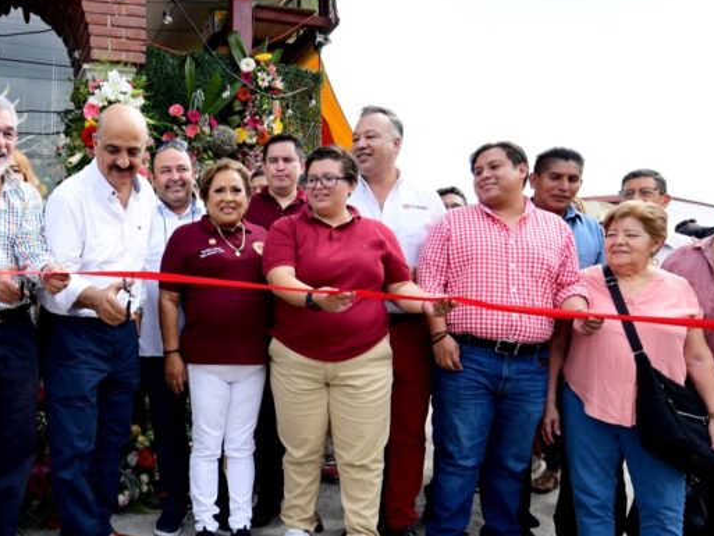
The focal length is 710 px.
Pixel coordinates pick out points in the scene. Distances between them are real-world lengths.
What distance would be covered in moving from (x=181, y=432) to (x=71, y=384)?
2.61 feet

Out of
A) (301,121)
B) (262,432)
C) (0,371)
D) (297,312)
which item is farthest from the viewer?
(301,121)

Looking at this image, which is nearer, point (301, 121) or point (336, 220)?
point (336, 220)

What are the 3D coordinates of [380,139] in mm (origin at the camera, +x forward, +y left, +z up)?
(3875, -91, 654)

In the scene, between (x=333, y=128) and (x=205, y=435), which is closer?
(x=205, y=435)

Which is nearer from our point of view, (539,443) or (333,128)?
(539,443)

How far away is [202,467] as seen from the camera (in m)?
3.25

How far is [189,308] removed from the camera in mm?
3254

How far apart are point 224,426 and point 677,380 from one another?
188cm

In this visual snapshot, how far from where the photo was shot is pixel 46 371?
2878 mm

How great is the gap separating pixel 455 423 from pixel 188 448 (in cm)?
138

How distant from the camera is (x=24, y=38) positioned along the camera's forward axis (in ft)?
24.2

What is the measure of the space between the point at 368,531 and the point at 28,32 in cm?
651

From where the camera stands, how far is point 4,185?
2.66 metres

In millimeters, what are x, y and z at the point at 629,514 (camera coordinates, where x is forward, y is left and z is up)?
(4197, -1404, -1332)

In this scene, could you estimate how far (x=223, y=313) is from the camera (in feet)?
10.6

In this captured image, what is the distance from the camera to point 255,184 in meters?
4.85

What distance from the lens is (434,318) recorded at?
3.37 metres

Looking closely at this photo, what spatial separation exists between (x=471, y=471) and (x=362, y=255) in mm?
1096

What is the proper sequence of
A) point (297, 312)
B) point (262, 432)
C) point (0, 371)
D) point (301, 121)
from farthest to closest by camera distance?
point (301, 121) → point (262, 432) → point (297, 312) → point (0, 371)

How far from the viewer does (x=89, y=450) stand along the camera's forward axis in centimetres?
290

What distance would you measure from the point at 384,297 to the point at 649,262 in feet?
3.79

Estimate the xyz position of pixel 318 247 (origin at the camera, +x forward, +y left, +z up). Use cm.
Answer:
(319, 19, 9)
